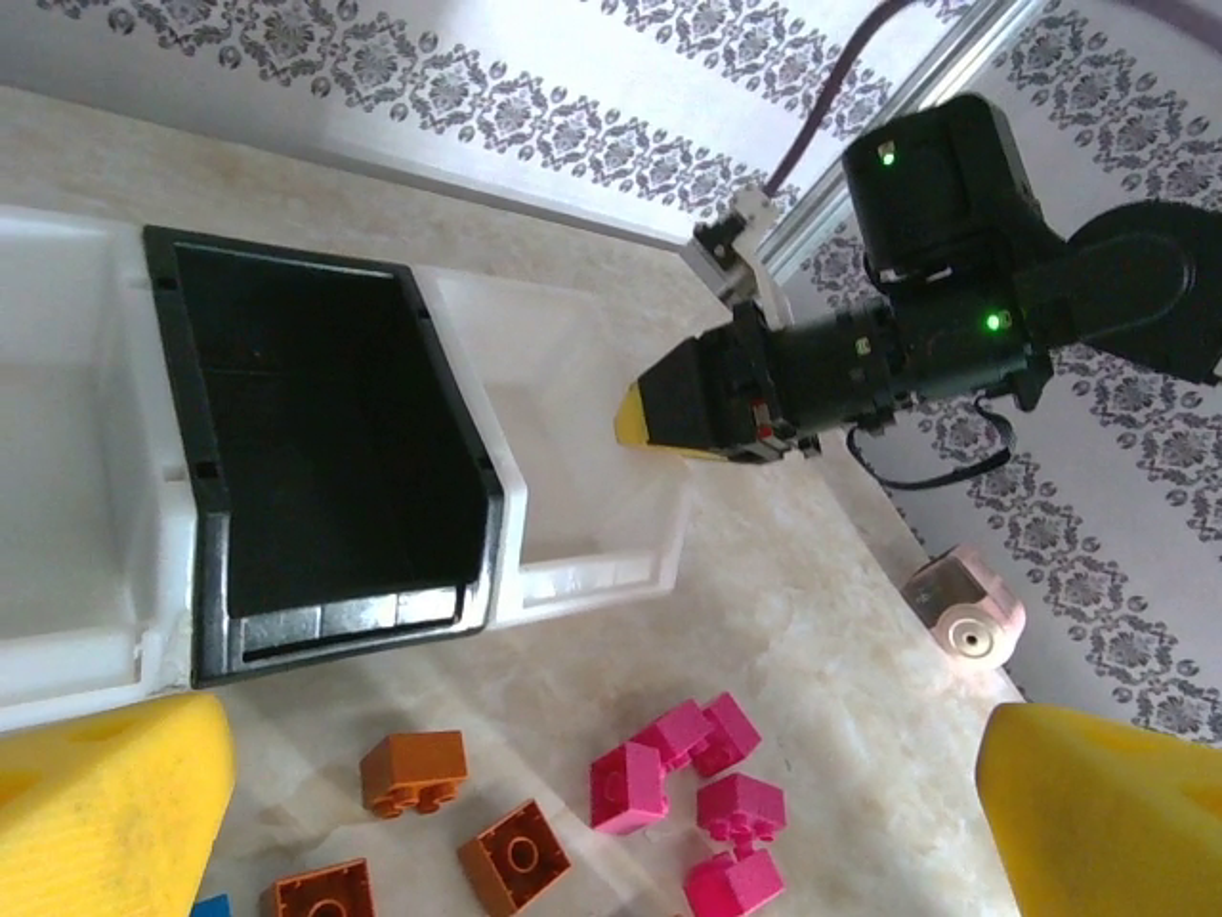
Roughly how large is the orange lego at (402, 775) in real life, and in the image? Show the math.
Real size ≈ 4.2 cm
Edge pixels: (361, 779), (466, 769)
Apparent size = √((466 - 361)² + (779 - 769)²) = 105 px
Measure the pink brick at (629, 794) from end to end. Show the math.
Real size ≈ 4.1 cm
Edge pixels: (629, 742), (629, 831)
Apparent size = 831 - 742 = 89 px
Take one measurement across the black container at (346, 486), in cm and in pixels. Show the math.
Real size ≈ 12.0 cm
Edge pixels: (187, 455), (472, 423)
Apparent size = √((472 - 187)² + (455 - 423)²) = 287 px
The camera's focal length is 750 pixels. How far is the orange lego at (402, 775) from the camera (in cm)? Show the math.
Distance from the camera = focal length · real size / apparent size = 750 · 4.2 / 105 = 30.0 cm
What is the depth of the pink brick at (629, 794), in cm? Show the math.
Distance from the camera = focal length · real size / apparent size = 750 · 4.1 / 89 = 34.6 cm
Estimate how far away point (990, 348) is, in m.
0.310
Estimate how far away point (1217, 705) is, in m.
0.601
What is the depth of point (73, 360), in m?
0.328
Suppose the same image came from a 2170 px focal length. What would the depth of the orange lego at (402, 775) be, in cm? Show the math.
Distance from the camera = focal length · real size / apparent size = 2170 · 4.2 / 105 = 86.8 cm
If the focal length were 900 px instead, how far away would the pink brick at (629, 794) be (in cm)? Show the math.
Distance from the camera = focal length · real size / apparent size = 900 · 4.1 / 89 = 41.5 cm
